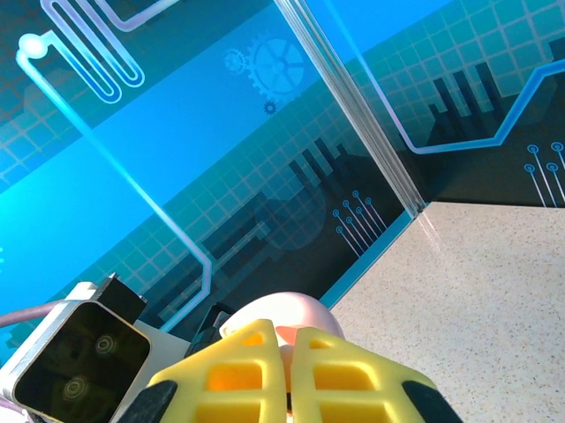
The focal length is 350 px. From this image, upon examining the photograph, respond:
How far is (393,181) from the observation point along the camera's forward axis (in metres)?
0.90

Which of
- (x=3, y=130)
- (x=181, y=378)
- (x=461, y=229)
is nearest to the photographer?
(x=181, y=378)

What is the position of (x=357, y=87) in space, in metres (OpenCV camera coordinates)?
(0.175, -0.301, 0.811)

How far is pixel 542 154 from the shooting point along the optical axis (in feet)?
1.89

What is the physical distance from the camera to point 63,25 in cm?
60.9

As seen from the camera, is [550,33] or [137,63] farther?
[137,63]

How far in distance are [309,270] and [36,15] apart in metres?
0.73

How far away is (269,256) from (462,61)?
53.3 centimetres

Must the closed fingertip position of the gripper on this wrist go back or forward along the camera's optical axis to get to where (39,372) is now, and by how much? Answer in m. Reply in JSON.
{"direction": "forward", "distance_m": 0.037}

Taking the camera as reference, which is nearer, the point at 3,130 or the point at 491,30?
the point at 491,30

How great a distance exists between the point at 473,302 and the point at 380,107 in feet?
1.53

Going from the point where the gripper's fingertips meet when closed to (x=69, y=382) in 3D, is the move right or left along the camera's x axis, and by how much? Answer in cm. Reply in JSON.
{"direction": "left", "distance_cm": 8.7}

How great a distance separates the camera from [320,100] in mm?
816

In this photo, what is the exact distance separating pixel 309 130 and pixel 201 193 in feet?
0.95

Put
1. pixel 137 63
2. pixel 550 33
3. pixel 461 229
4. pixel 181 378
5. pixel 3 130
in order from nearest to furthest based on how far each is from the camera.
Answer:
pixel 181 378 < pixel 550 33 < pixel 3 130 < pixel 137 63 < pixel 461 229

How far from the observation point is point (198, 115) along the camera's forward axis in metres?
0.71

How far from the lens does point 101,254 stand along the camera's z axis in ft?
2.17

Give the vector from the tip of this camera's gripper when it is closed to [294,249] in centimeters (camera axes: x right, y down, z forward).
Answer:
(2.4, 4.8, 72.7)

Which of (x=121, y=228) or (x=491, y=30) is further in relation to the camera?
(x=121, y=228)

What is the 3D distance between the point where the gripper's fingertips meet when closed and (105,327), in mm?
98

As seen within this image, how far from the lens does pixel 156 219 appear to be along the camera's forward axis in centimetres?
69.8

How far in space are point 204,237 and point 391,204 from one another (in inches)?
19.64

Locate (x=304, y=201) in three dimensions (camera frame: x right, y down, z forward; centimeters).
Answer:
(4.8, -3.2, 82.0)

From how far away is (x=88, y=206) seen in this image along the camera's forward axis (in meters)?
0.65

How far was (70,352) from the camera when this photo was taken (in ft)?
0.45

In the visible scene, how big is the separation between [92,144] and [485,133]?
0.73m

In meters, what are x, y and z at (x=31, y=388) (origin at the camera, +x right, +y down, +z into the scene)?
(-0.094, 0.065, 0.127)
